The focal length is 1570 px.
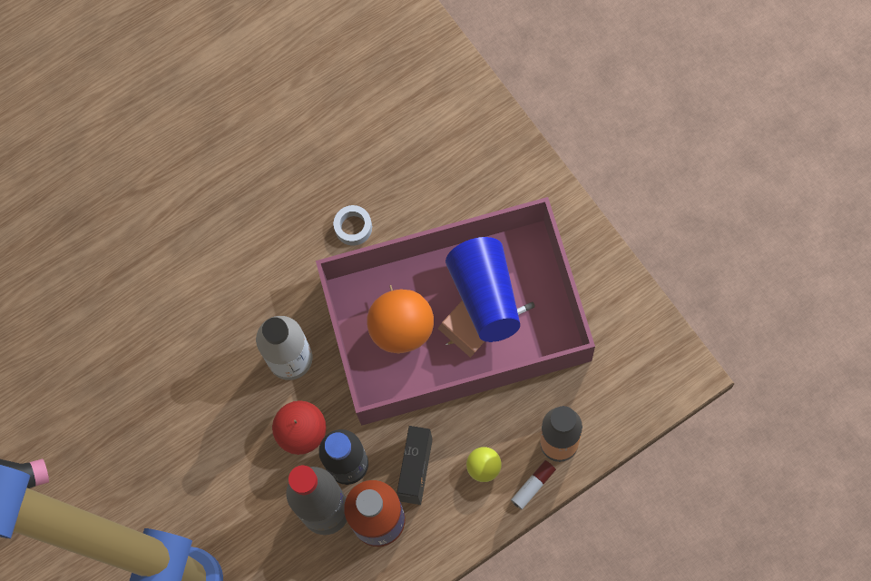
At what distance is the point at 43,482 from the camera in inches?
74.71

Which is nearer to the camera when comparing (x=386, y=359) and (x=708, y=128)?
(x=386, y=359)

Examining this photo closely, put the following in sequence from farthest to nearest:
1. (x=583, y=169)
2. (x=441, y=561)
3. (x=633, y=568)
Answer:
(x=583, y=169), (x=633, y=568), (x=441, y=561)

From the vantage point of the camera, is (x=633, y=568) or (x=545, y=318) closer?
(x=545, y=318)

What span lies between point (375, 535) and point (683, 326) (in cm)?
47.8

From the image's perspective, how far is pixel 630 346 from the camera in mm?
1974

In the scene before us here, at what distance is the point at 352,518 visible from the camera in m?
1.82

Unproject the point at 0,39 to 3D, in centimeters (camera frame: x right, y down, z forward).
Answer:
(-59.2, -34.1, 213.3)

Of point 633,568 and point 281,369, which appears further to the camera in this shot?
point 633,568

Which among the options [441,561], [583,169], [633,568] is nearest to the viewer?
[441,561]

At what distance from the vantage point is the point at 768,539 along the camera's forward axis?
282.9 cm

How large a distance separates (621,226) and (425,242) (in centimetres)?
109.7

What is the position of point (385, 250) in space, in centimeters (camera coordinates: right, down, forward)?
(-6.3, -5.1, 196.2)

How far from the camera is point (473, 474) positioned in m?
1.91

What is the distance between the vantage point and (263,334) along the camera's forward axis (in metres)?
1.85

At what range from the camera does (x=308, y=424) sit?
6.244ft

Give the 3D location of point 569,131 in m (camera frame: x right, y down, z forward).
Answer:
(0.262, -0.312, 3.069)

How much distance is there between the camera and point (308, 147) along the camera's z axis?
6.788 feet

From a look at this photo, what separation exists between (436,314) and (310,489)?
368 millimetres

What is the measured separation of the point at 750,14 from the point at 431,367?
4.796 feet

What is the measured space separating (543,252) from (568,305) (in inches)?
3.01

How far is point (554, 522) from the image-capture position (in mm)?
2854

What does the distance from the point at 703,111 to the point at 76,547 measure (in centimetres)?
184.7
